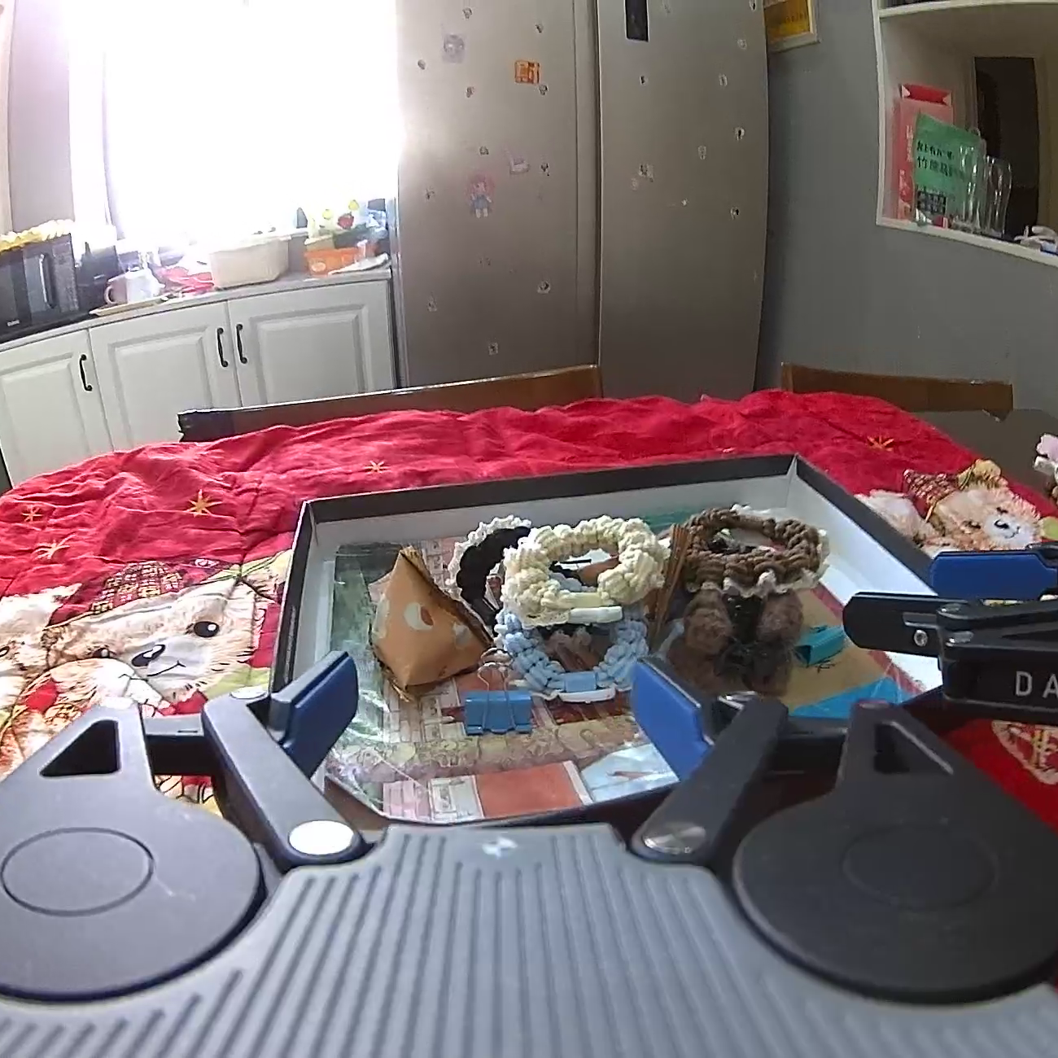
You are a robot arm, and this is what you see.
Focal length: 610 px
* **camera depth of the light blue scrunchie near (523,644) (centimetres):** 24.0
* **approx. length of the cream scrunchie near (532,592) (centimetres):** 7.0
* **the blue clip near (487,710) depth estimate (centimetres):** 22.8
